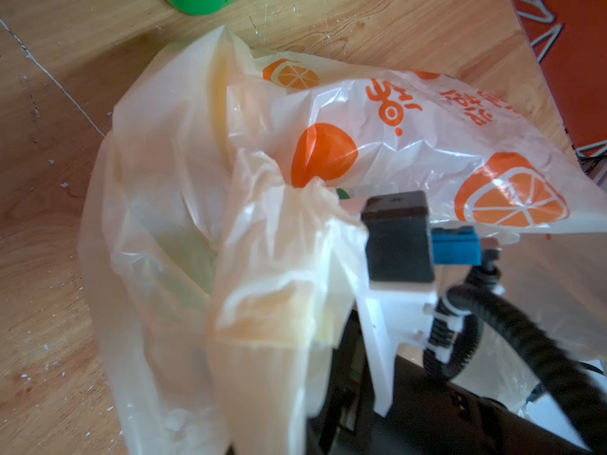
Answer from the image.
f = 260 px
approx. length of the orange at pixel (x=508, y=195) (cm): 5
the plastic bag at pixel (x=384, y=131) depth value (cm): 13
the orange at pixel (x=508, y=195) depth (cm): 14
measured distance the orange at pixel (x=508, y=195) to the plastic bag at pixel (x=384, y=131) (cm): 7
